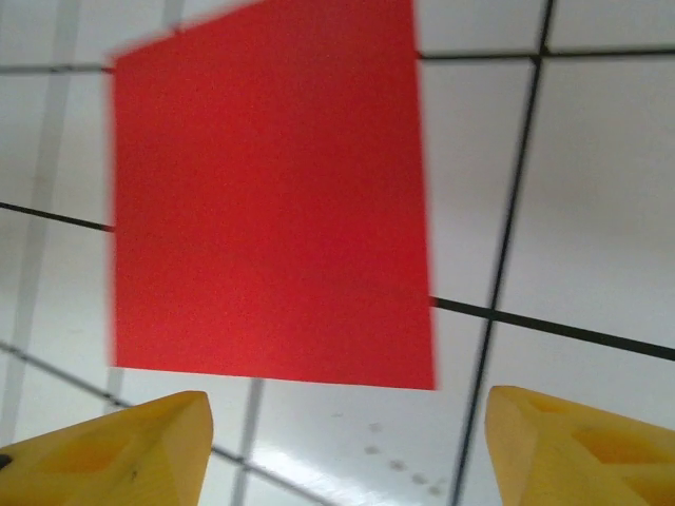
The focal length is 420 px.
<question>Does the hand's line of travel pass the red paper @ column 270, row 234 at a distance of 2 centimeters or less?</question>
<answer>no</answer>
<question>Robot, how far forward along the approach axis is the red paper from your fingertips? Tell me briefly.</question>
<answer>11.9 centimeters ahead.</answer>
